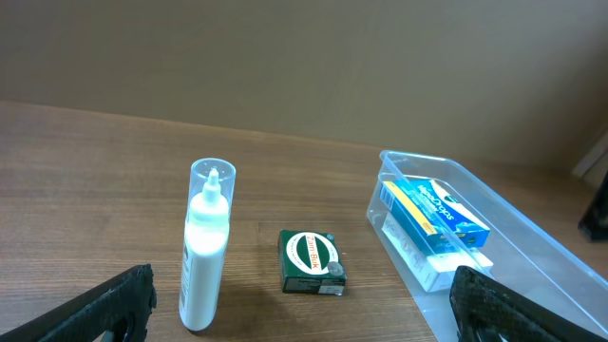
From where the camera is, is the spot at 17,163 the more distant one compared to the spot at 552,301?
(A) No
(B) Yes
B
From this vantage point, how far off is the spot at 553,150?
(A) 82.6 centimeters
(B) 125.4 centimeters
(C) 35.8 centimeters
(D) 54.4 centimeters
A
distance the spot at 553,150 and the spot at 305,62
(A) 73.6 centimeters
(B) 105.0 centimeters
A
